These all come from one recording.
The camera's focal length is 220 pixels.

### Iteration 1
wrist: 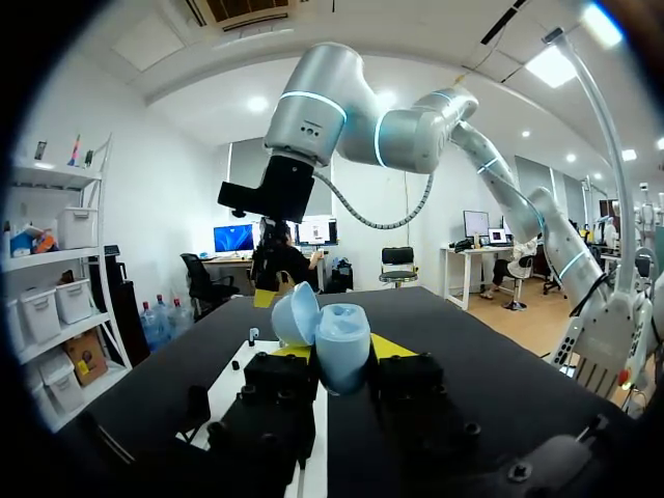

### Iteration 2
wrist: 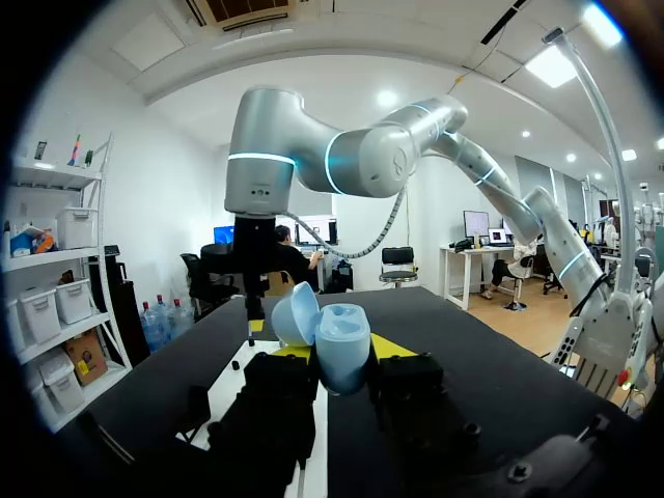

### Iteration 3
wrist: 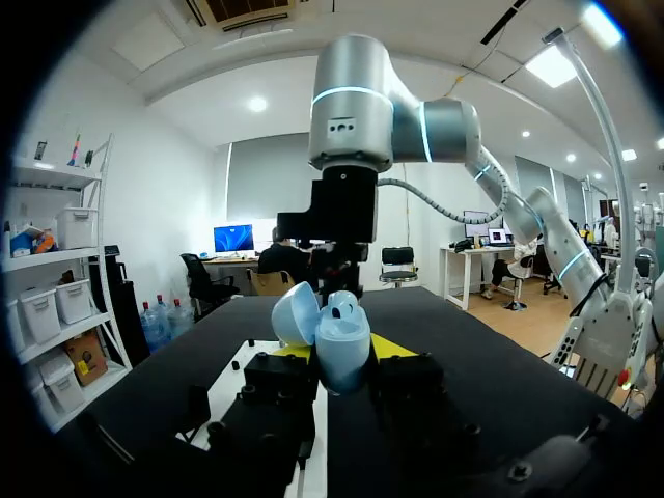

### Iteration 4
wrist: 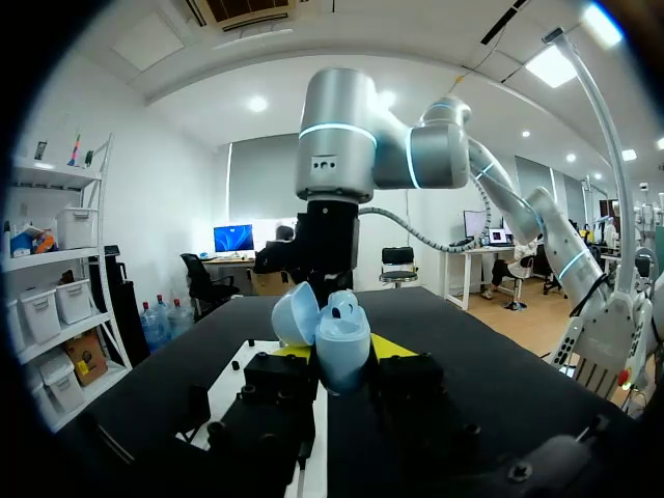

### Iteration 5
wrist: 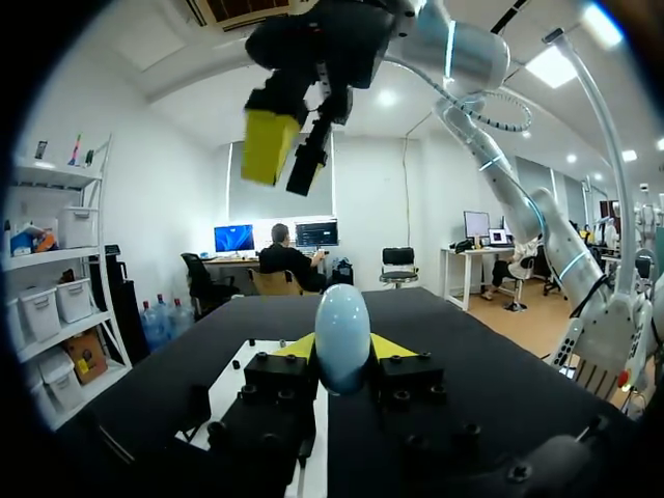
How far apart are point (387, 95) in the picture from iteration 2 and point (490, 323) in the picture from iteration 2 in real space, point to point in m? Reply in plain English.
2.55 m
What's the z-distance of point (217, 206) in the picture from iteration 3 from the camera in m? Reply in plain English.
I'd say 2.75 m.
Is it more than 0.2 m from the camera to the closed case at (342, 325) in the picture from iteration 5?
No
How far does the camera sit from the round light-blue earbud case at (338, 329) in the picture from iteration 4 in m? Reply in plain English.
Somewhere near 0.11 m.
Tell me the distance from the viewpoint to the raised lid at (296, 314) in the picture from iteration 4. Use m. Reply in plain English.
0.11 m, roughly.
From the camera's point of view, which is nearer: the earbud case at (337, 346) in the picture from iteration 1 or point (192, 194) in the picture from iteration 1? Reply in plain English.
Should be the earbud case at (337, 346) in the picture from iteration 1.
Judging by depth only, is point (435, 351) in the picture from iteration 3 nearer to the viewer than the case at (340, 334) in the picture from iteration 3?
No
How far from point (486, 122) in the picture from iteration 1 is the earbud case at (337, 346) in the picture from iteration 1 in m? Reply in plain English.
Approximately 3.23 m.
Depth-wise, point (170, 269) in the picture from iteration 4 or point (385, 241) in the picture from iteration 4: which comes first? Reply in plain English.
Point (170, 269) in the picture from iteration 4 is closer.
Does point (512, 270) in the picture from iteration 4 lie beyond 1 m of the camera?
Yes
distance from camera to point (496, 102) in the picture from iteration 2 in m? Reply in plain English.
Approximately 1.54 m.
